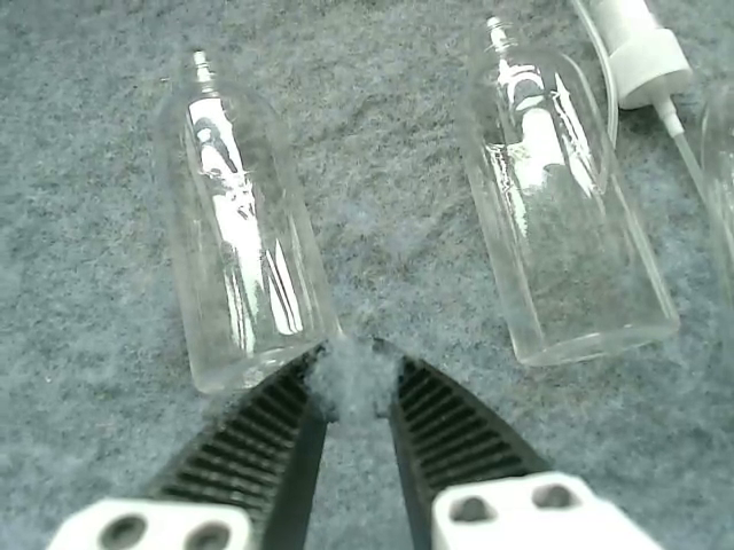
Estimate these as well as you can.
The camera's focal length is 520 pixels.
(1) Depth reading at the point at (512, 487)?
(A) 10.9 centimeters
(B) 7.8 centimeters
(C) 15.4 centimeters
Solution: (B)
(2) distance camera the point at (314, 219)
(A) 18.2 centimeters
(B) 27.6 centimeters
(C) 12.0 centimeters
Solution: (A)
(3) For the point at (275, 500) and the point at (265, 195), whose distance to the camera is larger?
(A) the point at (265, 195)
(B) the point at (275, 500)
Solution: (A)
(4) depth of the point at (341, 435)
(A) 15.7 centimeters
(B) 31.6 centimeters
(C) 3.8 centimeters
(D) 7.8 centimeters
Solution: (A)
